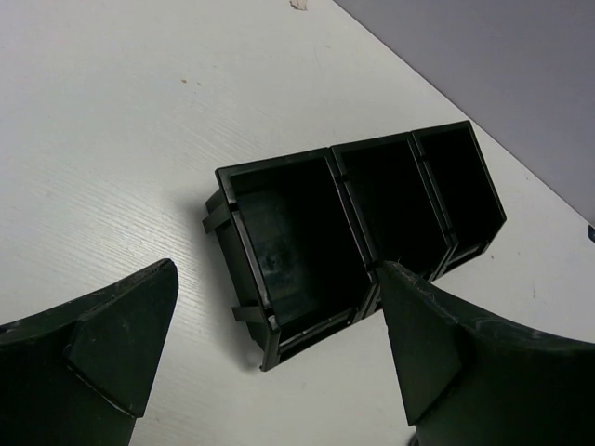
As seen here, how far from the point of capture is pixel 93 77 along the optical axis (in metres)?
0.34

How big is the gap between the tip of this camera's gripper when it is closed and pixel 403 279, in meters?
0.05

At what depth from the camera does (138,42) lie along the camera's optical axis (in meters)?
0.37

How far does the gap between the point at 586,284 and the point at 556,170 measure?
226 millimetres

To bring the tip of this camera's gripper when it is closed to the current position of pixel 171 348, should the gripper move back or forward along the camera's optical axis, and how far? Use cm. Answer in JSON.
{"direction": "forward", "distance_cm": 17.4}

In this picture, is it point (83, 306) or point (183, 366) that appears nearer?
point (83, 306)

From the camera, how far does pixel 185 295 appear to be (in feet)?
1.11

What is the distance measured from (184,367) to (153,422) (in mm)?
48

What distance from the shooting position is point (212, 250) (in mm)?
361

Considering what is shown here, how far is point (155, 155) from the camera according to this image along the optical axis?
0.35 metres

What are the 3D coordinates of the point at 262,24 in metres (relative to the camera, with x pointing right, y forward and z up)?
(-0.035, 0.454, 0.253)

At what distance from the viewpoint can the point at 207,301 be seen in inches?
13.67

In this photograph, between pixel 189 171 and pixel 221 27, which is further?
pixel 221 27

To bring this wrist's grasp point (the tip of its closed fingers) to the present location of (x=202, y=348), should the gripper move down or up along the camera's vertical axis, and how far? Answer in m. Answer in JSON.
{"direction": "down", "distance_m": 0.096}

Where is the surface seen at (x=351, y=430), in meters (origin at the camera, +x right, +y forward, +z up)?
(0.066, 0.388, -0.219)

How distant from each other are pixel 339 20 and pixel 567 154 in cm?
44.9

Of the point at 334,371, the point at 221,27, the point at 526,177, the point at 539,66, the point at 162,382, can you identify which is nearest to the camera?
the point at 162,382

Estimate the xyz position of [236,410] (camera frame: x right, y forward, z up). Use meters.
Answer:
(-0.050, 0.338, -0.171)

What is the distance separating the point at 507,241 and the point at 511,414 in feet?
2.03

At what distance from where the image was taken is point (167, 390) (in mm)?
314

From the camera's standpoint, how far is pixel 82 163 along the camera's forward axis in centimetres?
32.2

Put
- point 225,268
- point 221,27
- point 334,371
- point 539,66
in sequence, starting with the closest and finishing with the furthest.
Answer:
point 225,268, point 334,371, point 221,27, point 539,66

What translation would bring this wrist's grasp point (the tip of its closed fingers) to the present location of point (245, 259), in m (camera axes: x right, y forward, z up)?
(-0.030, 0.142, -0.010)

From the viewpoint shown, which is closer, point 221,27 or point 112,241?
point 112,241

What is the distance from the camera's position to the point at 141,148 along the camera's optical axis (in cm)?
35.0

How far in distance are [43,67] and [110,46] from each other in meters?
0.07

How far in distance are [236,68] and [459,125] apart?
0.945 ft
